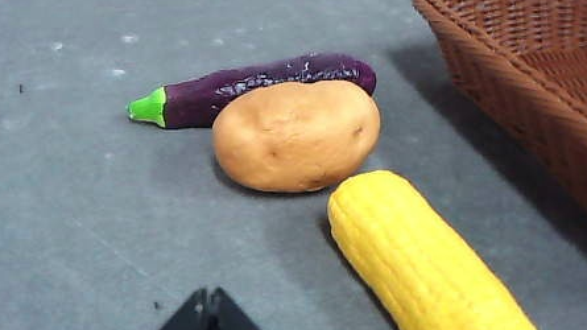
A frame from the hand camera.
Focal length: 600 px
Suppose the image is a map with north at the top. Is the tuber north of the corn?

yes

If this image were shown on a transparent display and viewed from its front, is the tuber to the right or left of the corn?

left

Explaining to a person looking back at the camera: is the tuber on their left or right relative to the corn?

right

